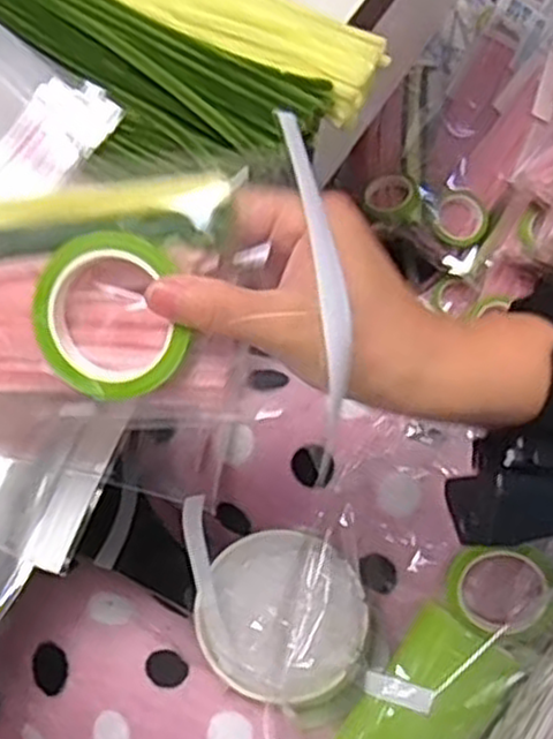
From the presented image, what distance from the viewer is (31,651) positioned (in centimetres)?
45.8

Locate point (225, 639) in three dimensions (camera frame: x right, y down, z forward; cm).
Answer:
(-3.1, 15.9, 46.8)

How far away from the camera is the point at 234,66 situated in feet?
1.546

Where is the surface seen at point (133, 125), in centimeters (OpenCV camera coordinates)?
(-7.9, -12.9, 45.2)

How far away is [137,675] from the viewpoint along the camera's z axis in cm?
45.4

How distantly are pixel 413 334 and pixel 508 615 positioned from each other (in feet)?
0.815

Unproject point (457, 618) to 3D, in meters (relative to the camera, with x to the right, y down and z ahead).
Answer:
(0.103, 0.146, 0.477)

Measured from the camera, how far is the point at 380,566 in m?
0.490

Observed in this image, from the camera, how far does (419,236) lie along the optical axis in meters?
0.894

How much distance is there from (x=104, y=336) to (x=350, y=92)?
23.4 centimetres

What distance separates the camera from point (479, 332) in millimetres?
318

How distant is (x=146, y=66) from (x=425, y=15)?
2.489ft

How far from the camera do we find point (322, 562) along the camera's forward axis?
448 mm

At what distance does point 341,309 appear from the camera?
25.7 centimetres

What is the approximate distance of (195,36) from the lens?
479mm
